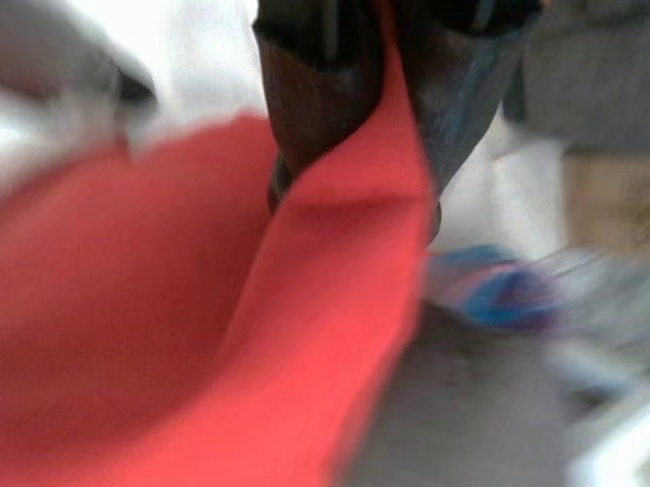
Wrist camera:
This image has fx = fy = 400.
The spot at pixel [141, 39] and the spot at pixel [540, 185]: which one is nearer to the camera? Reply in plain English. The spot at pixel [141, 39], it seems.
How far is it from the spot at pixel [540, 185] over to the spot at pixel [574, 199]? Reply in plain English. roughly 7.8 cm
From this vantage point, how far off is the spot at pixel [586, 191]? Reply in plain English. 86.7 cm from the camera.
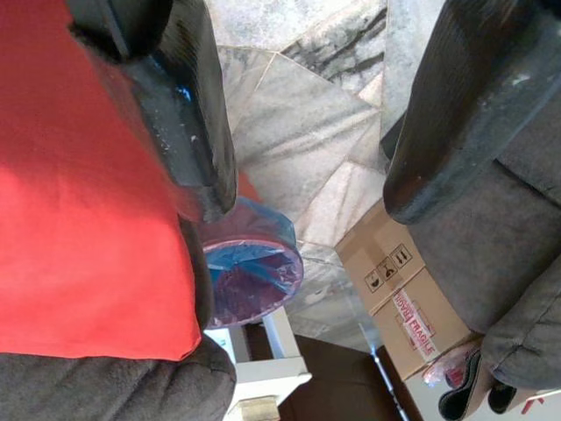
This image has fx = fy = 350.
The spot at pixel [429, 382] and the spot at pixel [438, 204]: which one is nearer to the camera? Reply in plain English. The spot at pixel [438, 204], it seems.
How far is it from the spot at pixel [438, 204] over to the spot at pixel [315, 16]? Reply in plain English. roughly 61.5 cm
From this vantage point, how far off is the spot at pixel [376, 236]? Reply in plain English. 96.7 cm from the camera.
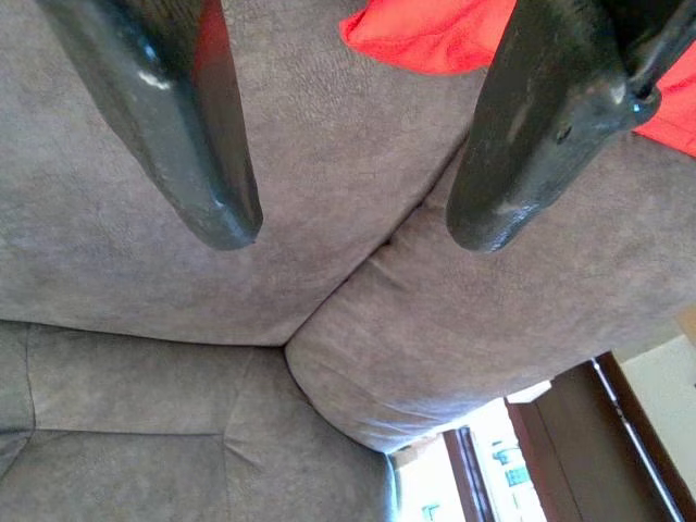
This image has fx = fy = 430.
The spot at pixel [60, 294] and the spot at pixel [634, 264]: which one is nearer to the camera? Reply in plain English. The spot at pixel [634, 264], it seems.
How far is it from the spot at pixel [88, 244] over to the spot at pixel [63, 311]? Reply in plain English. roughly 15.2 cm
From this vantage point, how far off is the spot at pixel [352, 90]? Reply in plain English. 32.9 cm from the camera.
